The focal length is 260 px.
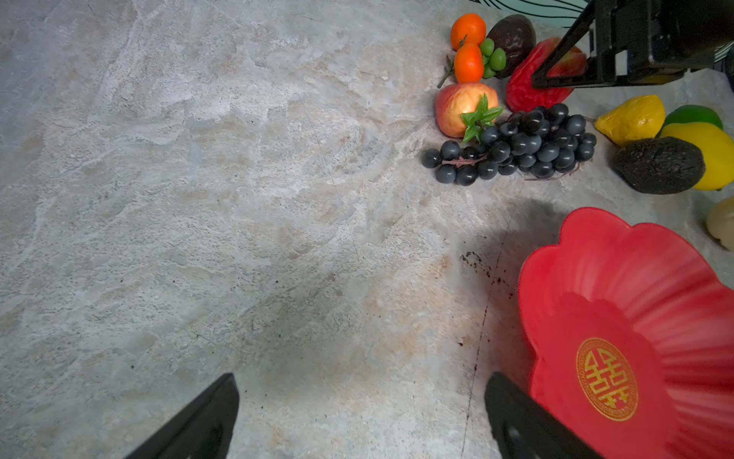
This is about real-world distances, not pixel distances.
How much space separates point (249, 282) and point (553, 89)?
1.178 feet

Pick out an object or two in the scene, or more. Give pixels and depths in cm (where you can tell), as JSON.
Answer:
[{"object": "avocado", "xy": [658, 165], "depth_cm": 29.6}, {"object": "cream pear", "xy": [723, 227]}, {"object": "leaf", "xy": [480, 116], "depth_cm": 25.5}, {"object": "lemon", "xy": [711, 151]}]

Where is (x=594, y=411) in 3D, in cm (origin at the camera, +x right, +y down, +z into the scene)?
(19.0, 13.4, 21.0)

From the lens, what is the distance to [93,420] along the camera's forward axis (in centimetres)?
15.0

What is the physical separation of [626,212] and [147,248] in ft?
1.62

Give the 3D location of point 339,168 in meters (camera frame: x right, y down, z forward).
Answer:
(-0.021, -0.061, 0.249)

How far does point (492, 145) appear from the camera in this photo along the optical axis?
246 millimetres

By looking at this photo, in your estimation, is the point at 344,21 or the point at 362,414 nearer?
the point at 362,414

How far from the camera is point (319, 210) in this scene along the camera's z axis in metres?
0.23

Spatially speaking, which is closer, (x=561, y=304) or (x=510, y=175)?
(x=561, y=304)

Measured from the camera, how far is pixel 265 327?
186mm

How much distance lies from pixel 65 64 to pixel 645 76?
1.658ft

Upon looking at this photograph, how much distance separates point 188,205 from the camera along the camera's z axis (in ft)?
0.68

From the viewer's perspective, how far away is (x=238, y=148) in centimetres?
23.5

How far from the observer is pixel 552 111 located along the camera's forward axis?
0.26 meters

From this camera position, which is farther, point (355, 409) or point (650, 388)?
point (650, 388)

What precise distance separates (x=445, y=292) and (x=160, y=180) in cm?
25.4

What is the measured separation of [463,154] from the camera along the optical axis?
27.4 centimetres
